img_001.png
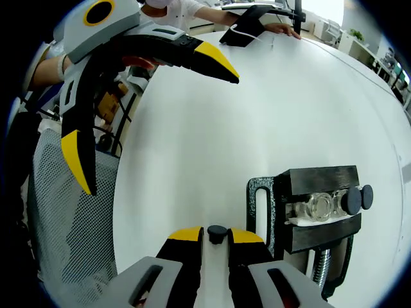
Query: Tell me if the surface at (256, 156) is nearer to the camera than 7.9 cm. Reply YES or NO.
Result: NO
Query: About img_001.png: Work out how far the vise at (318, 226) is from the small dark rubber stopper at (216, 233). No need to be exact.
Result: 8 cm
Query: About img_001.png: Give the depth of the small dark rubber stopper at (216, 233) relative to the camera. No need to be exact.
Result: Roughly 11 cm from the viewpoint.
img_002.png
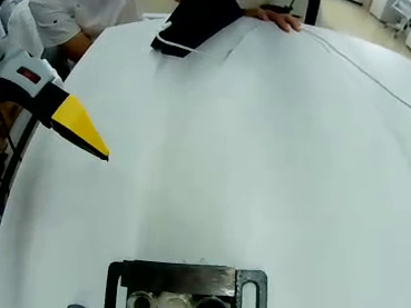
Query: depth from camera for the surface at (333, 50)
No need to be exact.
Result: The depth is 39 cm.
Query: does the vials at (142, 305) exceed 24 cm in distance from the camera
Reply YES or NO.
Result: NO
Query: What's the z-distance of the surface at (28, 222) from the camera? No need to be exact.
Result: Maybe 21 cm.
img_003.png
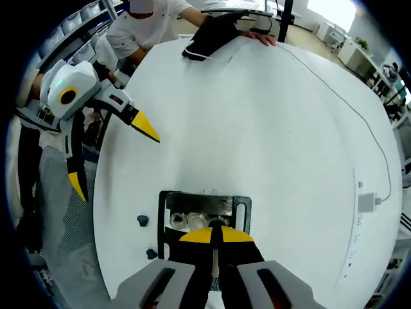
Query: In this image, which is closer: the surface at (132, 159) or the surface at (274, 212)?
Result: The surface at (274, 212) is nearer the lens.
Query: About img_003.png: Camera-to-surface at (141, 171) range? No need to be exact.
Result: It's about 21 cm away.
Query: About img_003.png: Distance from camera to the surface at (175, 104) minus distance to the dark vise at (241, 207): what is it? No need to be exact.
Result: Estimated 6 cm.
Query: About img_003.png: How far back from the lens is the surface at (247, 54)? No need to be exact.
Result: The depth is 28 cm.
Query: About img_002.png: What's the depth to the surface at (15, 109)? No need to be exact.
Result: 124 cm.
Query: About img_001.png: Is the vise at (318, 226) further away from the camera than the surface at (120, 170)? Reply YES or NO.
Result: NO
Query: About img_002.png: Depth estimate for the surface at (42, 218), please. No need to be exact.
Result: Looks like 21 cm.
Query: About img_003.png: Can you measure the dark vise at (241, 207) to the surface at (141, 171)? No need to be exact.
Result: Close to 17 cm.
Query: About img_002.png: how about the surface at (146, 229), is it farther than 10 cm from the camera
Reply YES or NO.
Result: YES
